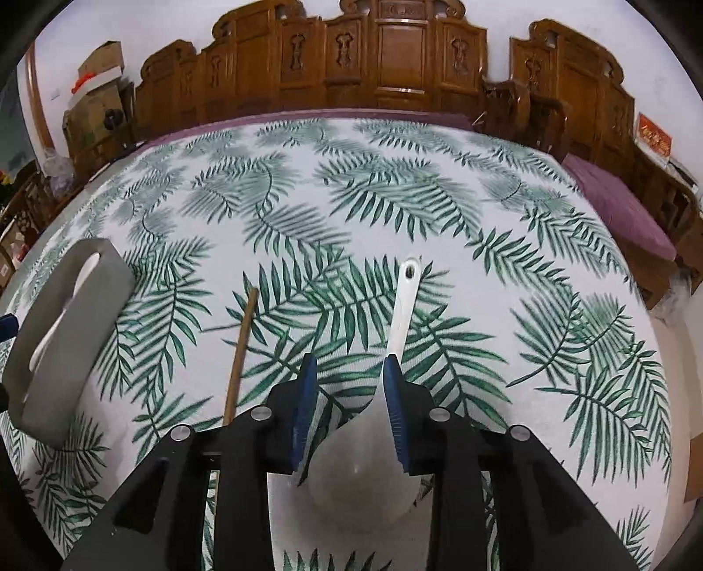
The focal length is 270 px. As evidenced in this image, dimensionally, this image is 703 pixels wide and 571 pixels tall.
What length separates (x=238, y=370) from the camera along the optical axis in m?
0.16

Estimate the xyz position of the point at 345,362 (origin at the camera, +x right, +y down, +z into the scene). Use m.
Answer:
(-0.003, 0.040, 0.160)

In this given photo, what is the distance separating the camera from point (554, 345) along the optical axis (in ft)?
0.50

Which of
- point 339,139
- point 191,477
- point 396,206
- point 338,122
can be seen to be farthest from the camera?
point 338,122

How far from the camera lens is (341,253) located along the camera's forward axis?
0.22 meters

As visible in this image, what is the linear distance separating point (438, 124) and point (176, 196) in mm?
878

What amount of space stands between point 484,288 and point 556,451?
13.2 cm

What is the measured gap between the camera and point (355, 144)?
376mm

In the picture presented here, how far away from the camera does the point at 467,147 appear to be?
1.235ft

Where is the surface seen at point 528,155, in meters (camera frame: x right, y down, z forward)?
(0.340, -0.269, 0.381)

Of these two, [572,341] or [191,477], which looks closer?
[191,477]

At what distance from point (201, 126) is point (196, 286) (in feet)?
4.76

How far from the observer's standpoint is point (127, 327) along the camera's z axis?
0.587 feet

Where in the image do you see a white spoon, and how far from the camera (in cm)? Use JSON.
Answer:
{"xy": [402, 308], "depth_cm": 17.9}

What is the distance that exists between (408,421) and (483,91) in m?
1.13

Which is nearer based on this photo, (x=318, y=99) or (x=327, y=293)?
(x=327, y=293)

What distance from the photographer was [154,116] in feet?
3.69

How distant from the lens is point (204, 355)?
16.4 centimetres
